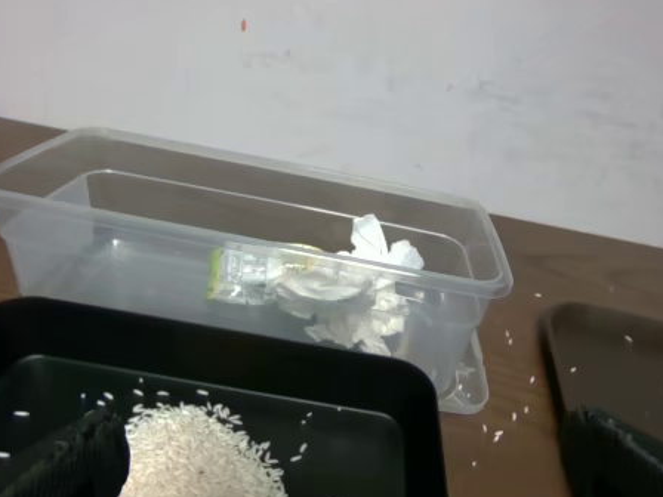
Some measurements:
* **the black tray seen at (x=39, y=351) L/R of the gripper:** Left
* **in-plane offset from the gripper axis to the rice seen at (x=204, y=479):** 7.0 centimeters to the left, then 14.0 centimeters down
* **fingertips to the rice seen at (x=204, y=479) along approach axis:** 10.4 centimeters
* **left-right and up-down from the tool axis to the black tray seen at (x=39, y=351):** 18.9 centimeters to the left, then 11.0 centimeters down
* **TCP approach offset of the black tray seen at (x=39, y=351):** 17.4 centimeters
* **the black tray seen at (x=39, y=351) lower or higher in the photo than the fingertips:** Higher
